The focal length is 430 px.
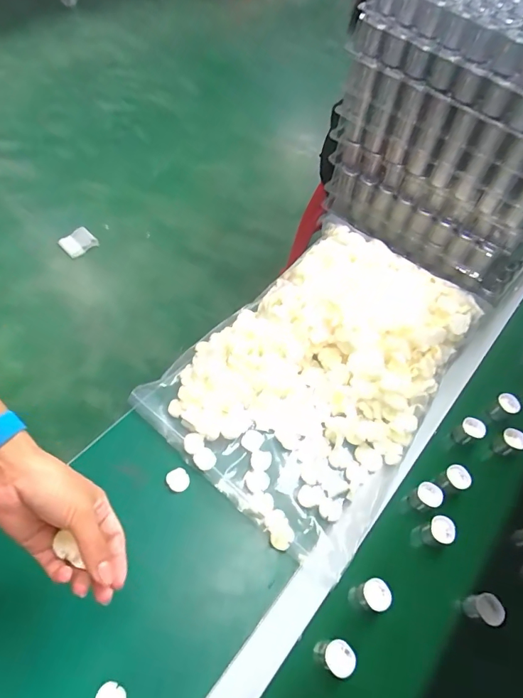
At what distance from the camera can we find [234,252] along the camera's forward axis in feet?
5.80

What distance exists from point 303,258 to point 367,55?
305 mm

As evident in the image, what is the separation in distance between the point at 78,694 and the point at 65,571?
0.618 ft

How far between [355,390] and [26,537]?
41.7 centimetres

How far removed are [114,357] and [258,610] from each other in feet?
3.89

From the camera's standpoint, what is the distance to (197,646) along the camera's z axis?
1.492ft

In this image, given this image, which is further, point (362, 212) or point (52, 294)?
point (52, 294)

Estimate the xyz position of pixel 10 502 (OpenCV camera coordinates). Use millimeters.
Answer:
(-190, 116, 326)

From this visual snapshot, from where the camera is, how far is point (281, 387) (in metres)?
0.62

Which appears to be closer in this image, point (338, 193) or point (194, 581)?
point (194, 581)

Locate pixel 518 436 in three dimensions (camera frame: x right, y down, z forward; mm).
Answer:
(356, 121, 598)

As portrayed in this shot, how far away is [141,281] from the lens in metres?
1.67

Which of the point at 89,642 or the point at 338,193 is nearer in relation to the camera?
the point at 89,642

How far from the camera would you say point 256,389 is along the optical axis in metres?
0.61

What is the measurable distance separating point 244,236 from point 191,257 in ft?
0.82

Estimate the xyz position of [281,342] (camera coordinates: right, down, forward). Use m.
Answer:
(0.028, -0.010, 0.623)

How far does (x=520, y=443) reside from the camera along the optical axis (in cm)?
59.6

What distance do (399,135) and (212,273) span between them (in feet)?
3.81

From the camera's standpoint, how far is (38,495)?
32.7 centimetres

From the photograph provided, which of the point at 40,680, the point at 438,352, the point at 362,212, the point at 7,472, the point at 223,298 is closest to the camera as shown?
the point at 7,472

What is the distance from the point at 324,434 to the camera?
0.59 m

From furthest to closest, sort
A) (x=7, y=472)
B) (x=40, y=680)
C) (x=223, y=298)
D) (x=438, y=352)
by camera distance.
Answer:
1. (x=223, y=298)
2. (x=438, y=352)
3. (x=40, y=680)
4. (x=7, y=472)

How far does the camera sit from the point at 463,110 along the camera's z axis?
0.55 metres
